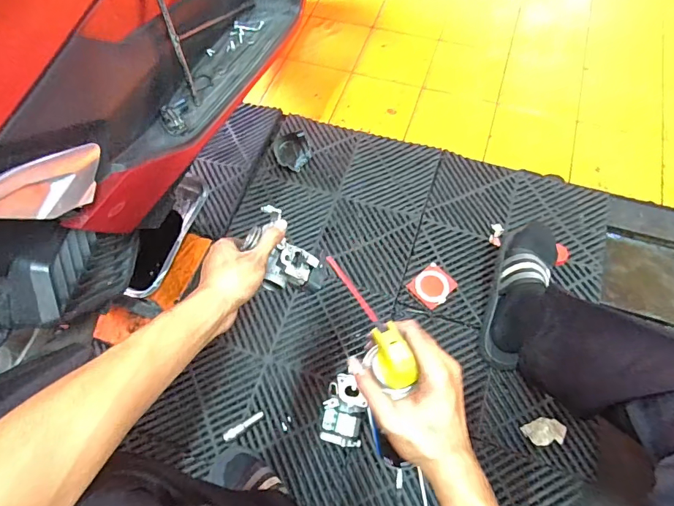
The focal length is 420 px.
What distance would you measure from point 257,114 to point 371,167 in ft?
1.12

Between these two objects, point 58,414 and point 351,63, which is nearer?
point 58,414

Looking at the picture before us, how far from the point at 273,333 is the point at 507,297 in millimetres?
459

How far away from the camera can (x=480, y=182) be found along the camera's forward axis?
3.250ft

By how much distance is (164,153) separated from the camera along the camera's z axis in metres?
0.59

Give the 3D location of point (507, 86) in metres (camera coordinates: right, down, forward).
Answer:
(0.461, -0.450, 1.127)

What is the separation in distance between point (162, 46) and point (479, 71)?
86.8 cm

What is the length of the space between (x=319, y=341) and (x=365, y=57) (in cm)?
83.2

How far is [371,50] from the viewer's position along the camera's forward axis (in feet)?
3.97

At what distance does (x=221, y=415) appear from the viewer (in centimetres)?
77.8

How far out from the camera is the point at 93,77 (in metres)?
0.47

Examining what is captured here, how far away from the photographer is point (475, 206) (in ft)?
3.15

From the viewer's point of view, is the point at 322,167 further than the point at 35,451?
Yes

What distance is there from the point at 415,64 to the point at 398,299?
71.6 centimetres

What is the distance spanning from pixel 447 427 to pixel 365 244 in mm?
585

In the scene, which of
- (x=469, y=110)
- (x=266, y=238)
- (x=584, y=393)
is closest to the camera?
(x=266, y=238)

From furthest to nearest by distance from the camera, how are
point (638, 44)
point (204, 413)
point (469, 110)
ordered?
point (638, 44)
point (469, 110)
point (204, 413)

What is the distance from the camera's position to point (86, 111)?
1.543ft

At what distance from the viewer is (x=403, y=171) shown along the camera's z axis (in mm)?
1012

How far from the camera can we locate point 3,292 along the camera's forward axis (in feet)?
1.56

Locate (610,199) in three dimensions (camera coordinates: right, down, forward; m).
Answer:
(0.628, -0.123, 0.955)

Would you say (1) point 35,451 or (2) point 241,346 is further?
(2) point 241,346

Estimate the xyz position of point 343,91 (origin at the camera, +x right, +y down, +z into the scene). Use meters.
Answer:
(0.019, -0.444, 1.144)
